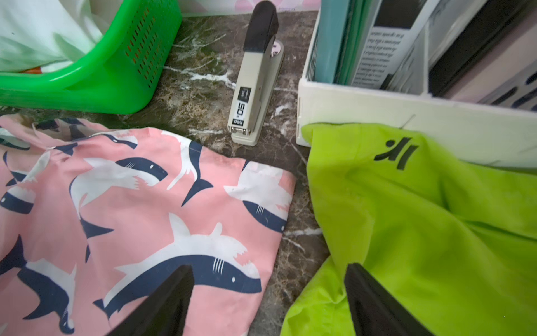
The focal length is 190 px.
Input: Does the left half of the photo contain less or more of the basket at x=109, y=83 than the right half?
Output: More.
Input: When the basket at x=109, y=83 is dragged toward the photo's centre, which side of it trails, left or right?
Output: Left.
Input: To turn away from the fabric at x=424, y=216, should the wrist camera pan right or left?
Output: Left.
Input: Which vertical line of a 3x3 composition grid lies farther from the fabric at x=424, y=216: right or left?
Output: Left.
